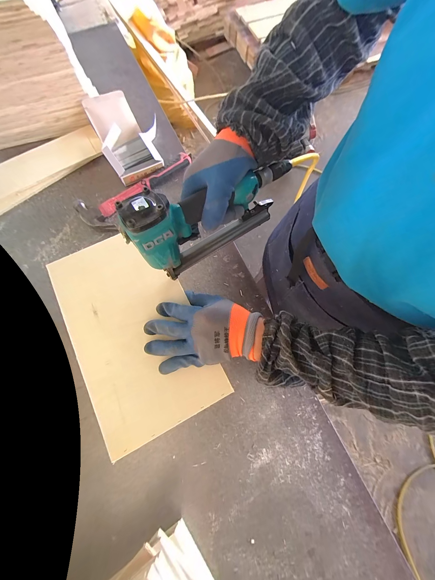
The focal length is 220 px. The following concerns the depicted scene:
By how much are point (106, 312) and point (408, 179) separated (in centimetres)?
42.7

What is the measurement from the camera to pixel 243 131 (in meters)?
0.260

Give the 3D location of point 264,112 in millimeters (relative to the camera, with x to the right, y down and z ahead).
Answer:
(56, -211, 263)

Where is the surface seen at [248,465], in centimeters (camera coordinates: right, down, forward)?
(6.0, 33.7, 42.4)

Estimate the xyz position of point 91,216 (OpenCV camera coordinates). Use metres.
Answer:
(-0.318, -0.186, 0.557)

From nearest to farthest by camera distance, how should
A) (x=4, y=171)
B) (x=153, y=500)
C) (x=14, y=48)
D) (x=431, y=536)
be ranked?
(x=153, y=500) → (x=14, y=48) → (x=4, y=171) → (x=431, y=536)

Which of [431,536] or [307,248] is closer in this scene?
[307,248]

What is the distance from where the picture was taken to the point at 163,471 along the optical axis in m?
0.421

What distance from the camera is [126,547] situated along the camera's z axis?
0.393 meters

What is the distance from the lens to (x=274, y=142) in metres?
0.290

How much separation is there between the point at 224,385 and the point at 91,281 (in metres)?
0.298

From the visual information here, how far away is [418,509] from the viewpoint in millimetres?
1043

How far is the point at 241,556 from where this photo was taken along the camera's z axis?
38.7 centimetres

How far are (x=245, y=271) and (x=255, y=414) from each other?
12.43 inches

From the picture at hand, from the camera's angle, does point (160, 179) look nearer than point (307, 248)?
No

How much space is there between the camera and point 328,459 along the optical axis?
43.1cm

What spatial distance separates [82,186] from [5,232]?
22.7 centimetres

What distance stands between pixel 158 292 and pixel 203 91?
2.089m

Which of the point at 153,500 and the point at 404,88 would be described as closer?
the point at 404,88

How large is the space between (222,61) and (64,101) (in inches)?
74.95

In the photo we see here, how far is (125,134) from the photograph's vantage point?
0.637m

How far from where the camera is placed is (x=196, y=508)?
408mm

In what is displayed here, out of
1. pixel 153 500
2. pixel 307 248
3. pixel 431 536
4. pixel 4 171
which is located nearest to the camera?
pixel 307 248
